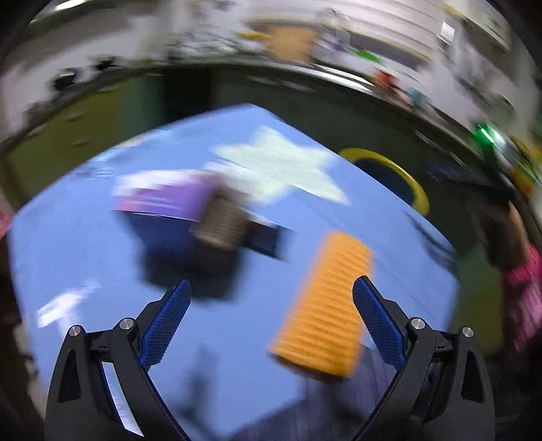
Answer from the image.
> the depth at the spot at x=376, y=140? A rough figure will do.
That's 75cm.
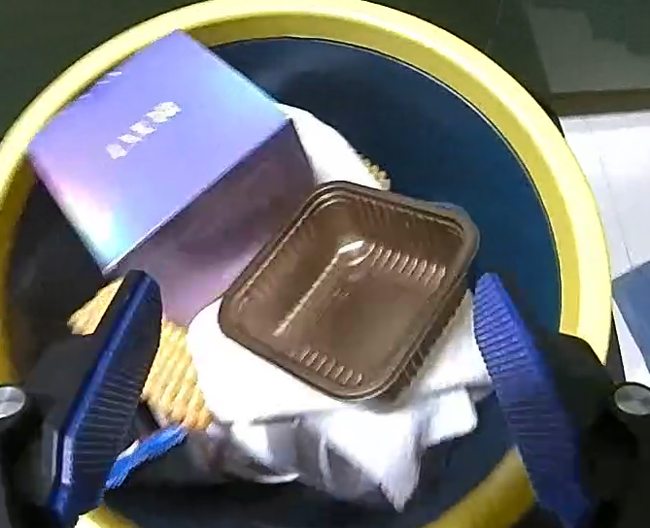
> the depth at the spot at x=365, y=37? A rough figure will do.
That's 24cm.
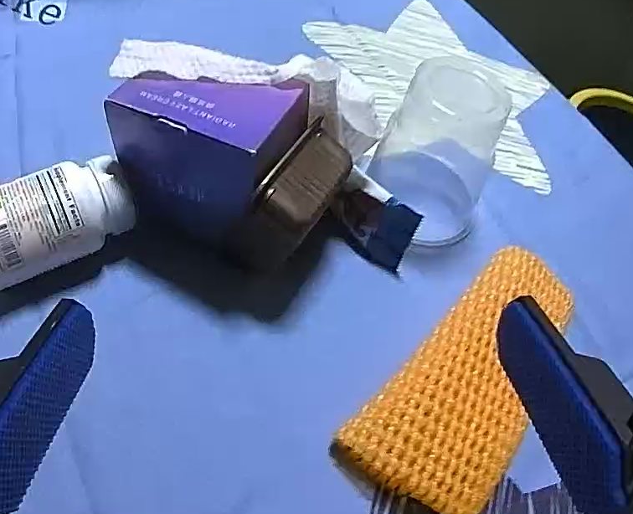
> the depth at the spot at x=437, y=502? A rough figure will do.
That's 19cm.
